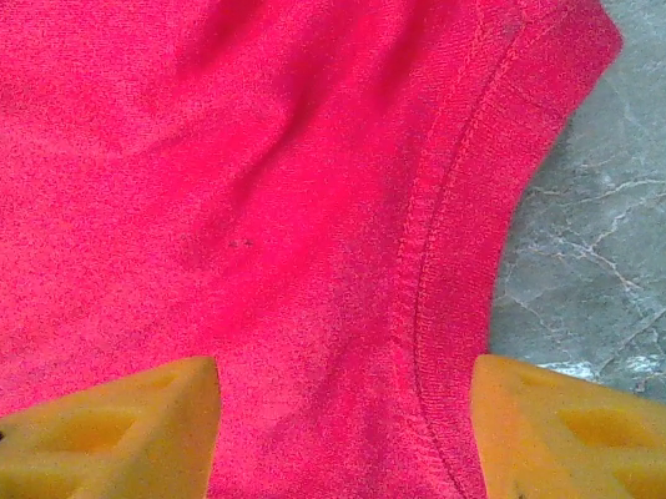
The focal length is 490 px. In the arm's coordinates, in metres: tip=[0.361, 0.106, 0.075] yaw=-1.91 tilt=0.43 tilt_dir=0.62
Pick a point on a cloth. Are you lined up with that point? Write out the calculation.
Cloth: pixel (245, 131)
Spot straight below the gripper: (399, 294)
Gap right in the image ≈ -0.048 m
Gap up in the image ≈ 0.042 m
Image right, in the arm's axes = (cos(yaw), sin(yaw)) = (cos(-1.91), sin(-1.91)) = (-0.333, -0.943)
Image up, in the arm's axes = (-sin(yaw), cos(yaw)) = (0.943, -0.333)
Move = gap right × image right + gap up × image up = -0.048 × (-0.333, -0.943) + 0.042 × (0.943, -0.333) = (0.056, 0.031) m
New position = tip + move = (0.361, 0.106) + (0.056, 0.031) = (0.417, 0.137) m
Distance to move = √(0.056² + 0.031²) = 0.064 m
Lined up (within 0.02 m)? 0.064 ≥ 0.02, so no
